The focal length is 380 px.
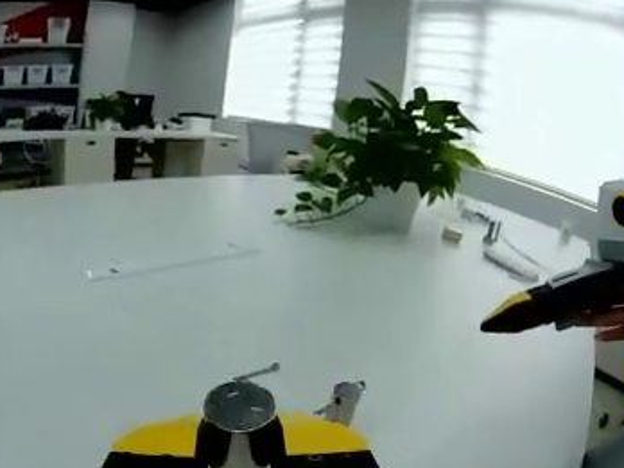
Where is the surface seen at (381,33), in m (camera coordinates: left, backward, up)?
(-0.601, -2.631, 1.538)

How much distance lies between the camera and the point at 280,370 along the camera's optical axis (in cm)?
34.8

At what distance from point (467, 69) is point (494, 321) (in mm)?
2507

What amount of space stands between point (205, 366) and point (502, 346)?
0.40 m

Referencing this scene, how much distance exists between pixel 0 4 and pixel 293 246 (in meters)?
5.71

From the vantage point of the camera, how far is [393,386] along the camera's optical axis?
354mm

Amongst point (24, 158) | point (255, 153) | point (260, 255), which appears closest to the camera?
point (260, 255)

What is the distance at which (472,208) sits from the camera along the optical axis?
1.41 m

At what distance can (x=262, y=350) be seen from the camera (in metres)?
0.38

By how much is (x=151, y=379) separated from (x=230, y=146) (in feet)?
10.30

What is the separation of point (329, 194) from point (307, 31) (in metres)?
2.92

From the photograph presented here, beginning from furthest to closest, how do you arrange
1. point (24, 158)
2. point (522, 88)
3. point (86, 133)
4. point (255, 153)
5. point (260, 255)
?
point (24, 158) > point (86, 133) > point (522, 88) > point (255, 153) > point (260, 255)

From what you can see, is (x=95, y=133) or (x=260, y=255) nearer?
(x=260, y=255)

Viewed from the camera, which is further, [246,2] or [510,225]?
[246,2]

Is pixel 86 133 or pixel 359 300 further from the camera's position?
pixel 86 133

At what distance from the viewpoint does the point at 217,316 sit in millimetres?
419

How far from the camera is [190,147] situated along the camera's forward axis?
3.25 meters

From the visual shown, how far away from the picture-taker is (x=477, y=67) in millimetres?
2210

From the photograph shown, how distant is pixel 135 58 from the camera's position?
454.6cm

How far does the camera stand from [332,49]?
3.06m

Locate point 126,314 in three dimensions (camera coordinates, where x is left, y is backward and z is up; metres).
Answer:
(0.204, -0.379, -0.090)

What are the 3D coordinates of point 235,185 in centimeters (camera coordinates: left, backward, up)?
(23.4, -116.2, 15.2)

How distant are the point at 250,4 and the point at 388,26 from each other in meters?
1.94
